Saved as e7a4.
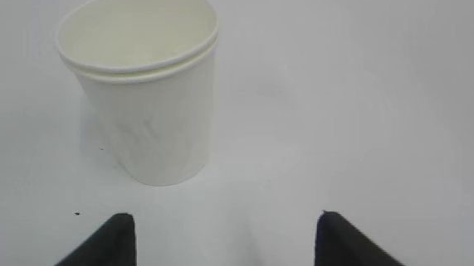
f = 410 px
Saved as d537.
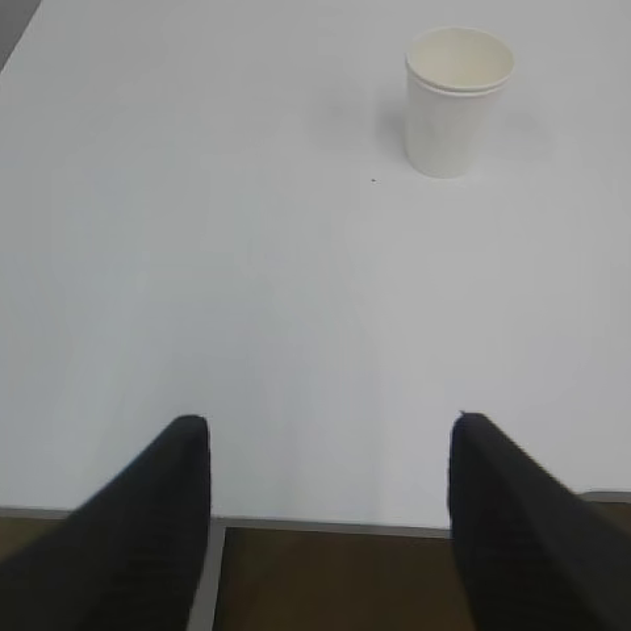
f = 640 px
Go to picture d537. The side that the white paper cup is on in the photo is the right.
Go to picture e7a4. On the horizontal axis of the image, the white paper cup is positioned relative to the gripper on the left.
